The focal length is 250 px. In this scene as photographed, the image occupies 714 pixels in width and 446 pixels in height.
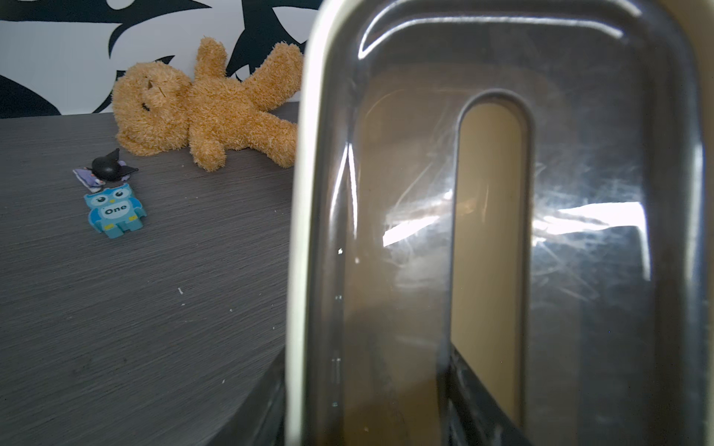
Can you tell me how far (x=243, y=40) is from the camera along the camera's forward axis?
0.51 m

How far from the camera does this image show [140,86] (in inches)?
14.70

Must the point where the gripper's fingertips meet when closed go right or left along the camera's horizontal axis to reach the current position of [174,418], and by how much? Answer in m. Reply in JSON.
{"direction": "left", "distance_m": 0.189}

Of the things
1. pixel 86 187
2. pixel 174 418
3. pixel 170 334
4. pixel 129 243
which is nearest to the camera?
pixel 174 418

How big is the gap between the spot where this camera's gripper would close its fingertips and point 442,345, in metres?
0.03

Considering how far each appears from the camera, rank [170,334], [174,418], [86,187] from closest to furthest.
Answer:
[174,418] < [170,334] < [86,187]

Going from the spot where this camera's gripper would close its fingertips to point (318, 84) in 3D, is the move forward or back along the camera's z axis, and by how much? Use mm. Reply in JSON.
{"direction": "back", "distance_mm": 29}

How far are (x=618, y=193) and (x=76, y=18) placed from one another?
25.98 inches

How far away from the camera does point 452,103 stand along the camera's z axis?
0.268ft

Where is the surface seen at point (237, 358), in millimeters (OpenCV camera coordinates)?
(-147, 156, 289)

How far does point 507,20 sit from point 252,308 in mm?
355

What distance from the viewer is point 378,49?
0.08m

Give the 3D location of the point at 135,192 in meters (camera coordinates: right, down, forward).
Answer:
(-0.348, -0.031, 0.379)

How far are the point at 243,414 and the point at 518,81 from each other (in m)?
0.13

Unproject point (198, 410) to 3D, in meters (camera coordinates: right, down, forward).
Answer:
(-0.171, 0.188, 0.256)

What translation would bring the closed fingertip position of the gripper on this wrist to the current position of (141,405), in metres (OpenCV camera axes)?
(-0.222, 0.128, 0.153)

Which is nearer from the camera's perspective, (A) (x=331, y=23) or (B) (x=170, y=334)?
(A) (x=331, y=23)

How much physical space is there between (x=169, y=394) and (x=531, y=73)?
380 millimetres

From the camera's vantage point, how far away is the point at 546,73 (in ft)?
0.28

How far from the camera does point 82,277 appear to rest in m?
0.30

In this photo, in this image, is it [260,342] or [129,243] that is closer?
[260,342]

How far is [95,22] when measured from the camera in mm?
390

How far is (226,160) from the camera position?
45.8 cm

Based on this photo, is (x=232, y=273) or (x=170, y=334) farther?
(x=232, y=273)

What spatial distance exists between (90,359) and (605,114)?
44.3cm

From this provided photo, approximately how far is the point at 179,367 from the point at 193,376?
0.057ft

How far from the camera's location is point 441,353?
8.5 centimetres
